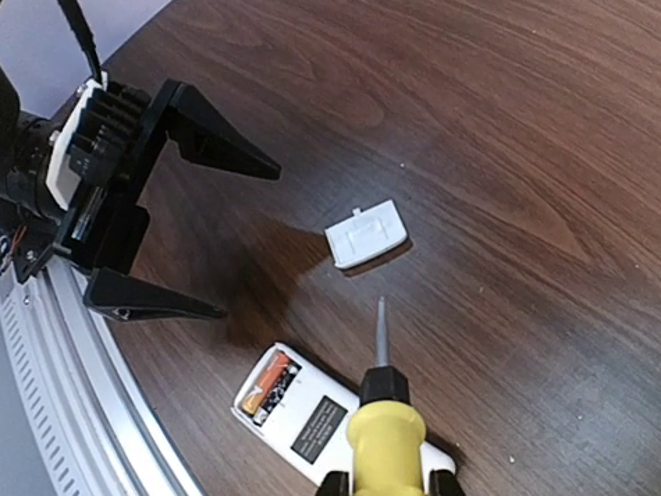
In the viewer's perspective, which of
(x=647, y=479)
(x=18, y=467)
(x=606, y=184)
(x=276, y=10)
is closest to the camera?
(x=647, y=479)

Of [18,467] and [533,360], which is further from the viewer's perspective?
[18,467]

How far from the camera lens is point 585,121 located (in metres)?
0.282

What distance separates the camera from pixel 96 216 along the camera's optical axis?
0.239 metres

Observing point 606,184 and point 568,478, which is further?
point 606,184

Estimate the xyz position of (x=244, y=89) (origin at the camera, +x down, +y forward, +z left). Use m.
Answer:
(-0.146, 0.420, 0.082)

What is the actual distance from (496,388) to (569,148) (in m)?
0.163

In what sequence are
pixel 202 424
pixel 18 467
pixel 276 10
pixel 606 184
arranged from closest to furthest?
pixel 606 184
pixel 202 424
pixel 18 467
pixel 276 10

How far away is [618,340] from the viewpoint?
0.221 metres

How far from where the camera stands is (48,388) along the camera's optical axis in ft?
1.174

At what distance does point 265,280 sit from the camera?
0.321 meters

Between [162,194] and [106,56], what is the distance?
333 mm

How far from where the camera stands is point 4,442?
1.160 feet

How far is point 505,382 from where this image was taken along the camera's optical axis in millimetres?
237

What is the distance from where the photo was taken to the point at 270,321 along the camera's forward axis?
30.6 centimetres

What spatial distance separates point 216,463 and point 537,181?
0.274m

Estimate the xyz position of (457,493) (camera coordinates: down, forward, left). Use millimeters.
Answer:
(45, 76, -22)

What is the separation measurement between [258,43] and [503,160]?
0.936ft

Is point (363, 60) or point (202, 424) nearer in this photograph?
point (202, 424)

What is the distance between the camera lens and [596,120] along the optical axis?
0.918ft

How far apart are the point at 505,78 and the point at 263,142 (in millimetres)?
198

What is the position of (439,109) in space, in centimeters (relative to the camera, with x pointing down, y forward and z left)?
(-10.2, 33.0, -7.8)
